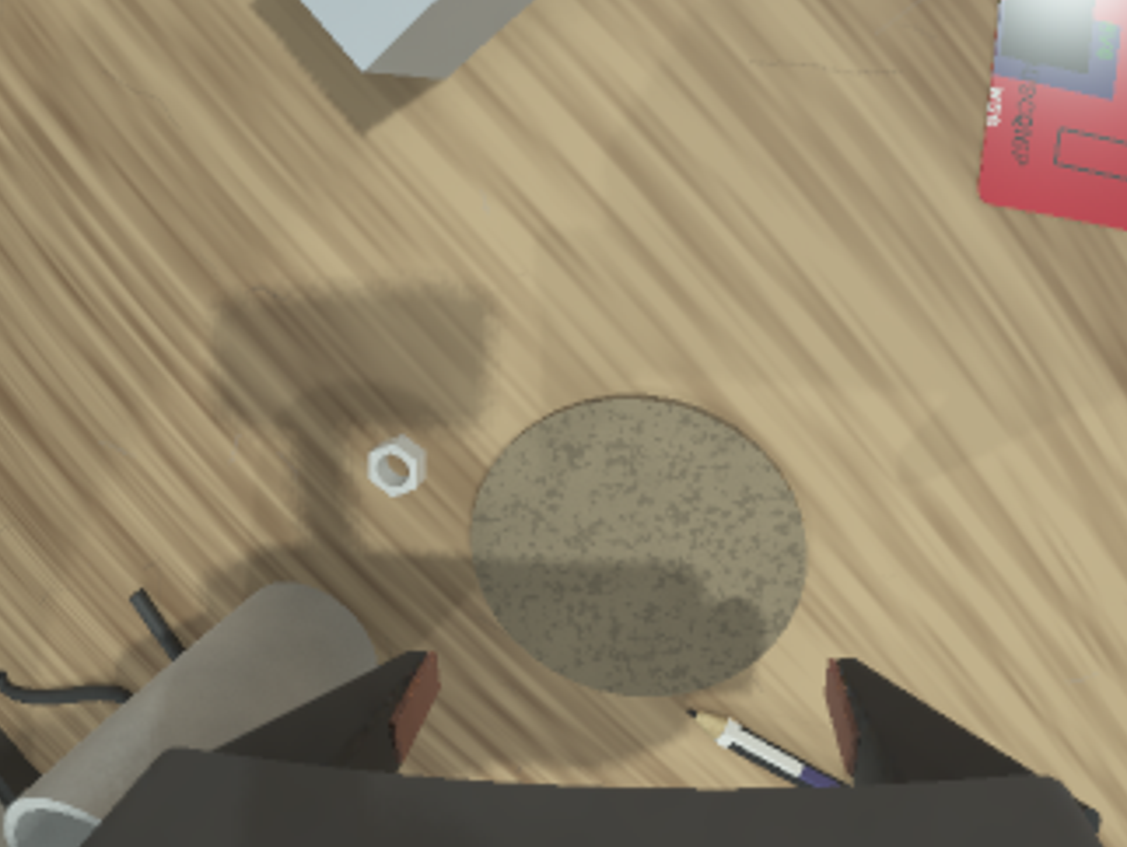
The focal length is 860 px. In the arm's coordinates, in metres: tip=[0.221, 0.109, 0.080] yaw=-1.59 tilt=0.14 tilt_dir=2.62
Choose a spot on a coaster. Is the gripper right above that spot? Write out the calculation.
Coaster: at (638, 547)
Where the gripper would land: (654, 556)
Gap right in the picture ~ -0.004 m
Gap up in the picture ~ 0.003 m
Picture right, in the arm's axes = (cos(yaw), sin(yaw)) = (cos(-1.59), sin(-1.59)) = (-0.019, -1.000)
Picture up, in the arm's axes = (-sin(yaw), cos(yaw)) = (1.000, -0.019)
Move = gap right * picture right + gap up * picture up = -0.004 * (-0.019, -1.000) + 0.003 * (1.000, -0.019) = (0.003, 0.004) m
Target = tip + move = (0.221, 0.109) + (0.003, 0.004) = (0.224, 0.113) m
Distance to move = sqrt(0.003**2 + 0.004**2) = 0.005 m
Lined up (within 0.02 m)? 0.005 < 0.02, so yes
